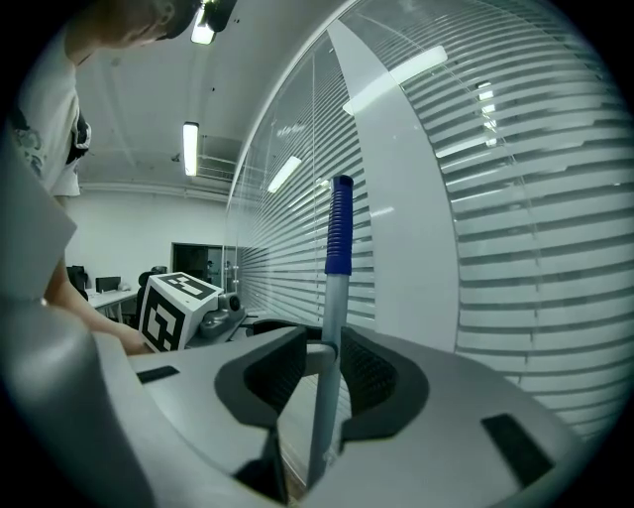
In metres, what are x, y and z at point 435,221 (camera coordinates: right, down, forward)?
(0.172, -0.048, 0.189)

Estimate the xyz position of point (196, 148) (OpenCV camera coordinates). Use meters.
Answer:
(-1.907, -1.624, 1.607)

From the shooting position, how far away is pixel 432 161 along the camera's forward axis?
0.191 m

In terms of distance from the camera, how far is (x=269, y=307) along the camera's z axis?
65.1 cm

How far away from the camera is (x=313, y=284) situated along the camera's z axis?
41.6 centimetres

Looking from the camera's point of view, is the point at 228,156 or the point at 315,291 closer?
the point at 315,291

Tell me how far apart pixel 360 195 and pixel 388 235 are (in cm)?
11.7

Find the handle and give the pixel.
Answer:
(329, 318)

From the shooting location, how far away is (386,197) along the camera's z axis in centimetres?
25.4

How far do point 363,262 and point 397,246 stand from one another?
0.077m

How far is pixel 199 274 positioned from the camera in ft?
10.626

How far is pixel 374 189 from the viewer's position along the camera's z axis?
0.277 m

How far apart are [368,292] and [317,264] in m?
0.174

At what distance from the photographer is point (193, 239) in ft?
9.999

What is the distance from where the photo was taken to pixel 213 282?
348.7 cm

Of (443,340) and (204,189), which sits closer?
(443,340)

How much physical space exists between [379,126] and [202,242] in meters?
4.287
